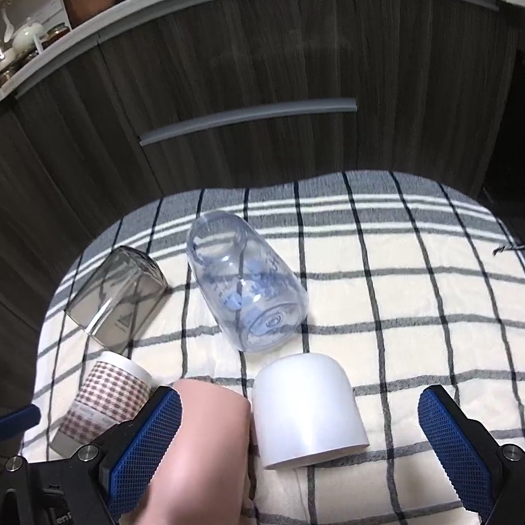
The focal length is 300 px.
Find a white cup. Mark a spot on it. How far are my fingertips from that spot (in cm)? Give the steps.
Where the fingertips would meet: pixel (301, 388), depth ~ 12.9 cm
White cup: pixel (307, 417), depth ~ 15.9 cm
Forward = object depth - fingertip depth = 15.9 - 12.9 = 3.0 cm
Right of the fingertips ~ 0.3 cm
Down from the fingertips ~ 2.6 cm
Distance = sqrt(forward**2 + right**2 + down**2) = sqrt(3.0**2 + 0.3**2 + 2.6**2) = 4.0 cm
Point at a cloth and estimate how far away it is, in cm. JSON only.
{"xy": [413, 297], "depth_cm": 26.3}
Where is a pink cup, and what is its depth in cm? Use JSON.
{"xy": [189, 508], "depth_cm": 13.4}
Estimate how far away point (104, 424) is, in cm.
17.1
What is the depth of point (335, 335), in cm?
25.4
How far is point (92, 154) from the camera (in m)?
0.678
